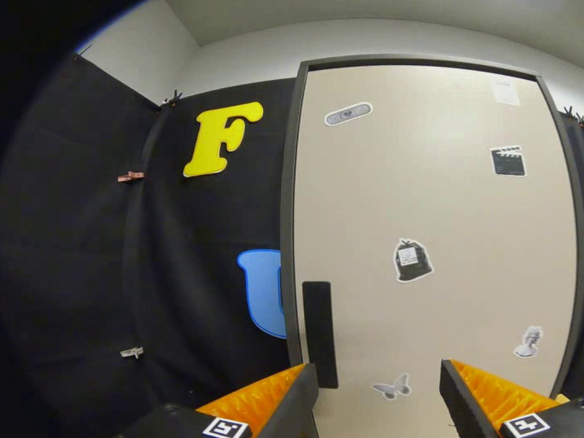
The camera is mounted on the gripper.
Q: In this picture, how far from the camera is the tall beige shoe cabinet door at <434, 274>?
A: around 25.9 cm
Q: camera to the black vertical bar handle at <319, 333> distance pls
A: around 29.7 cm
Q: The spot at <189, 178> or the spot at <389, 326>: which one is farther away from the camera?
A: the spot at <189, 178>
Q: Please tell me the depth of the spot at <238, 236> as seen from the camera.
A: around 80.7 cm
